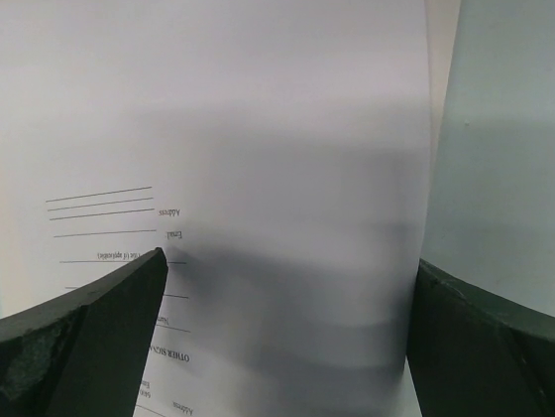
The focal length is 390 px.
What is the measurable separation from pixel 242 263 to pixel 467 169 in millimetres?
85

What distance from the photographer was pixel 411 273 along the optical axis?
124 mm

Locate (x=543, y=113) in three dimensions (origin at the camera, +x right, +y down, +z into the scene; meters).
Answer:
(0.079, -0.028, 0.113)

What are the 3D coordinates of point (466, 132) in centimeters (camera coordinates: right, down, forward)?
(6.2, -2.5, 12.5)

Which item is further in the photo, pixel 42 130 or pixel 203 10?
pixel 42 130

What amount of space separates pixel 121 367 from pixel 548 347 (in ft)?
0.332

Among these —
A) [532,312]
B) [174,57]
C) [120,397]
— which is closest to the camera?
[532,312]

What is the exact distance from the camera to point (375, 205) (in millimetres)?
122

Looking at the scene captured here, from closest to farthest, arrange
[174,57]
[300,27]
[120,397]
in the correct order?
[120,397], [300,27], [174,57]

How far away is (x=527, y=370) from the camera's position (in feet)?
0.218

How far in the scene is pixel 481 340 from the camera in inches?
3.22

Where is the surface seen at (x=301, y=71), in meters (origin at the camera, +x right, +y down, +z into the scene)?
(0.008, -0.045, 0.127)

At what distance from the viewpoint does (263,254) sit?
0.140 m

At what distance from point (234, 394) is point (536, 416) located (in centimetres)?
11.8

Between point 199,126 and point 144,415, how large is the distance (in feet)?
0.458

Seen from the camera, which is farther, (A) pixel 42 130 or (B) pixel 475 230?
(A) pixel 42 130

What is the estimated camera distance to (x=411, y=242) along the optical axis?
4.85 inches

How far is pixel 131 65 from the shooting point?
0.559 ft

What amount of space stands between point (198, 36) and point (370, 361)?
0.134 metres

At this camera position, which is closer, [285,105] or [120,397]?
[120,397]

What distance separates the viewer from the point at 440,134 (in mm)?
129

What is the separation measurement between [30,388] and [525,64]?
0.146m

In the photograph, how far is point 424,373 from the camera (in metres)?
0.114
